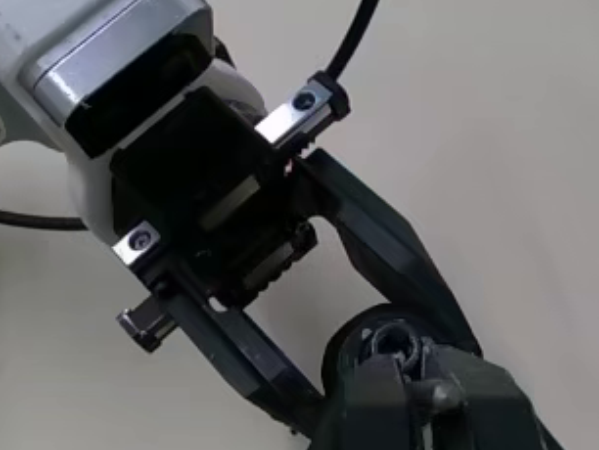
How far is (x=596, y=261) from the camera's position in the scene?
359 millimetres

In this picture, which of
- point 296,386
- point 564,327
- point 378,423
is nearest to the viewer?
point 378,423

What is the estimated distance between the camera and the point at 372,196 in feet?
0.73

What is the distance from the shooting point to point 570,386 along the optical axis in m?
0.33

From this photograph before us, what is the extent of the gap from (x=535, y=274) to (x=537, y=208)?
38mm

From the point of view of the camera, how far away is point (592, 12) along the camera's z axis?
0.44m

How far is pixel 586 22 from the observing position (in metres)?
0.44

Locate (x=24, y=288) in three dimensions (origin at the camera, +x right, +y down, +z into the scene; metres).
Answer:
(-0.142, 0.033, 0.406)

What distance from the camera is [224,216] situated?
228 millimetres

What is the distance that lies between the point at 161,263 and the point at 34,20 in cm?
7.8

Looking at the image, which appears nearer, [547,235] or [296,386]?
[296,386]

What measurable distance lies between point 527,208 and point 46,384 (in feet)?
0.82

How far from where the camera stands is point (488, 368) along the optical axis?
8.6 centimetres

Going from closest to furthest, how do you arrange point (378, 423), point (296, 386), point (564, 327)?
point (378, 423)
point (296, 386)
point (564, 327)

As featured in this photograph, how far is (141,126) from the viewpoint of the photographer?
222mm

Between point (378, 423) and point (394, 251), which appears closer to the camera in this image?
point (378, 423)

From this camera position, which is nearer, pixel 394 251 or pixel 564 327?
pixel 394 251

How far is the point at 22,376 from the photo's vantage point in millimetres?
378

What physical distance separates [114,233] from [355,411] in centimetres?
19.1

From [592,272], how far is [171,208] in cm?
22.1

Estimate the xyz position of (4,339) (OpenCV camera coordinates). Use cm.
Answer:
(-14.7, 5.8, 39.2)

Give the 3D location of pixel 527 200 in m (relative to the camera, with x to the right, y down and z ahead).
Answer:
(0.114, -0.012, 0.383)

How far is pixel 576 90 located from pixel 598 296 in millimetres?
124
